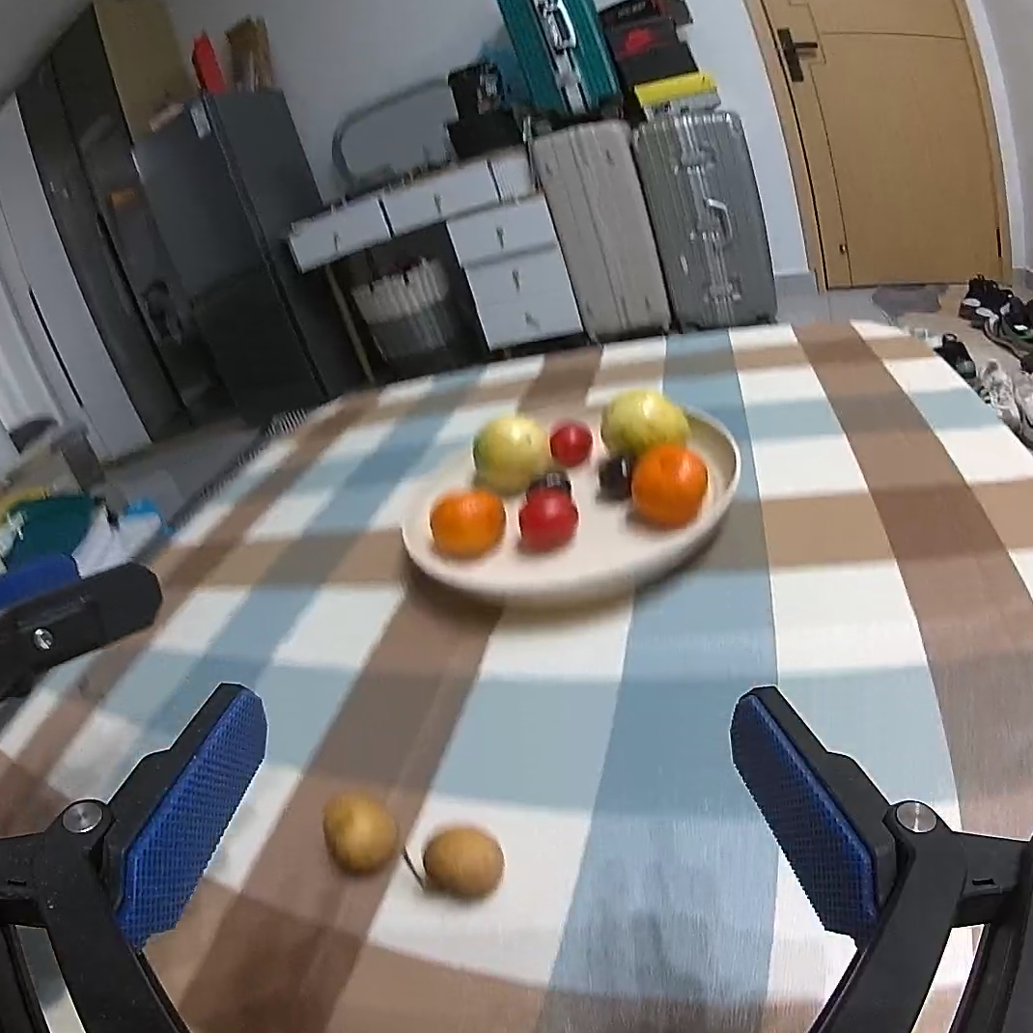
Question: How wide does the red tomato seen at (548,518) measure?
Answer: 2.8cm

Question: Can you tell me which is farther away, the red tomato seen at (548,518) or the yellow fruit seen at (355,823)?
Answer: The red tomato

